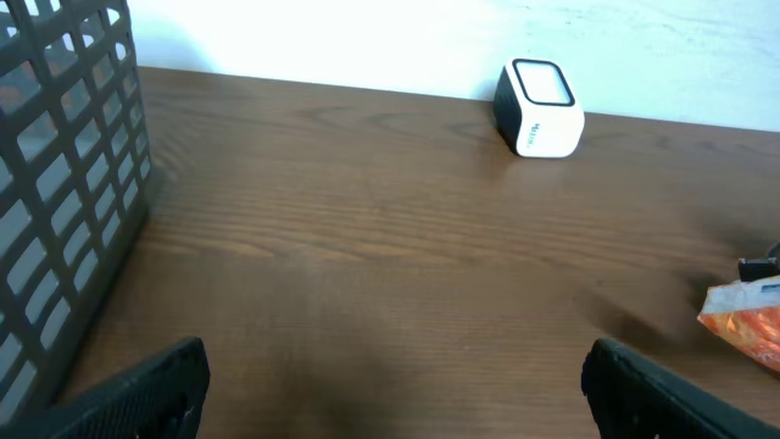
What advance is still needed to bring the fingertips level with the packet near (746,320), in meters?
The packet near (746,320) is 0.130 meters ahead.
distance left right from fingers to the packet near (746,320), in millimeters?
Close to 231 millimeters right.
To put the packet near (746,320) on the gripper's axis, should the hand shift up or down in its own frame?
Go down.
